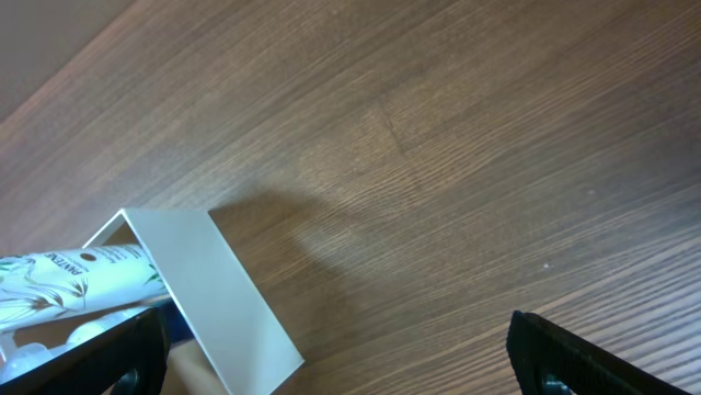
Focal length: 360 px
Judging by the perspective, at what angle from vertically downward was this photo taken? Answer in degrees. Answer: 17°
